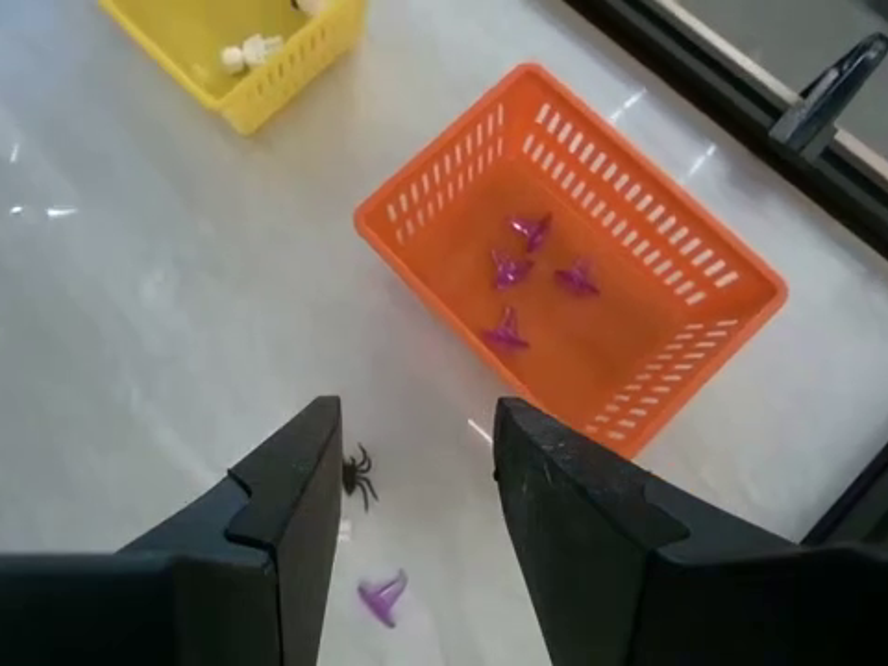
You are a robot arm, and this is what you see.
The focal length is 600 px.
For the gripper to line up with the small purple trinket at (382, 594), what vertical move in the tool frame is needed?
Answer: down: 16.1cm
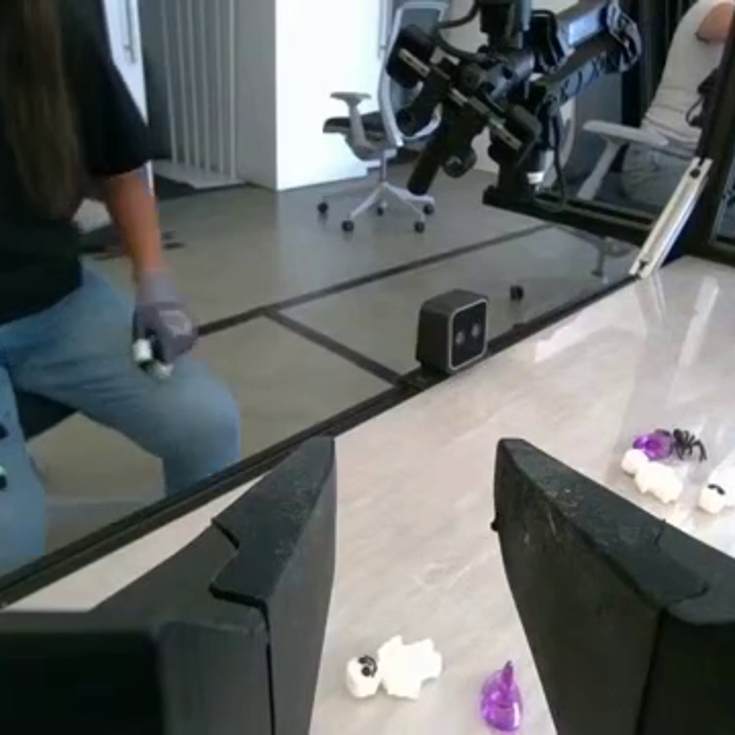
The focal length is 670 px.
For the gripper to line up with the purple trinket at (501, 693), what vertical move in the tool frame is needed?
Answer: down: 13.5cm
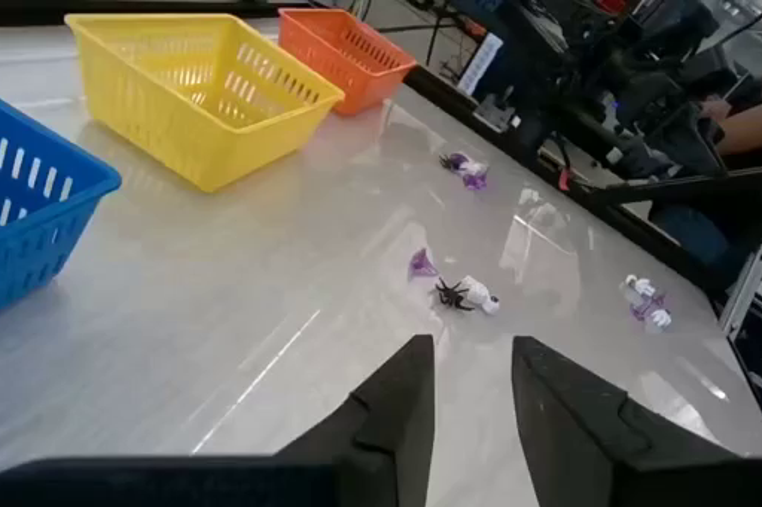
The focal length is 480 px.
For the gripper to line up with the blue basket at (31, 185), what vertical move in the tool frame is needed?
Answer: up: 2.2cm
